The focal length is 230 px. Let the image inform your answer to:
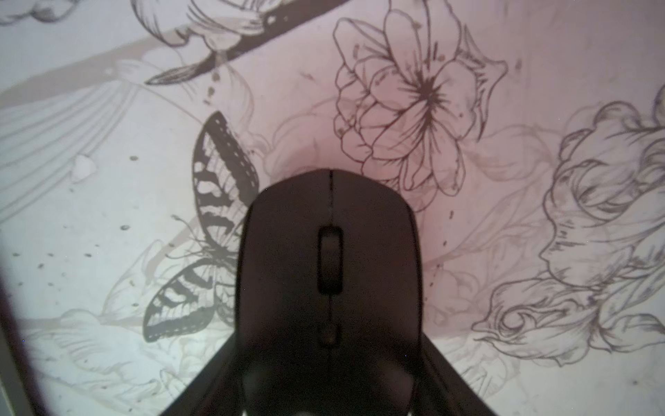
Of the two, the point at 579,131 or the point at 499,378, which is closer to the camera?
the point at 579,131

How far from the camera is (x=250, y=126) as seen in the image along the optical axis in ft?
0.258

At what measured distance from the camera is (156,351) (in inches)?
3.90

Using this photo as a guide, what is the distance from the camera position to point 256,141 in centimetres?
8.0

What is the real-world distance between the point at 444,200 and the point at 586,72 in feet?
0.189

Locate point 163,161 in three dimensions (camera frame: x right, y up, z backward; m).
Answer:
(-0.057, 0.014, -0.081)

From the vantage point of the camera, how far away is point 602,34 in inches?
2.88

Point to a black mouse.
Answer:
(329,259)

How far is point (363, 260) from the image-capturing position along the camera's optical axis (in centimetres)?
6.8

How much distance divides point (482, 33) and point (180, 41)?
9.5cm

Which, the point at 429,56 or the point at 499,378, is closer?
the point at 429,56

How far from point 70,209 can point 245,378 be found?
0.277 feet

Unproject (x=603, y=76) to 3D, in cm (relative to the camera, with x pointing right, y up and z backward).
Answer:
(9.1, 3.9, -7.6)

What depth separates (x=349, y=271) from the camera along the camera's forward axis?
67mm

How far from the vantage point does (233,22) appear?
0.072 meters

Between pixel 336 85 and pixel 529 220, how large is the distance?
0.085 meters

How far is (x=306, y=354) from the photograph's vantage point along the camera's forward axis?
2.59 inches
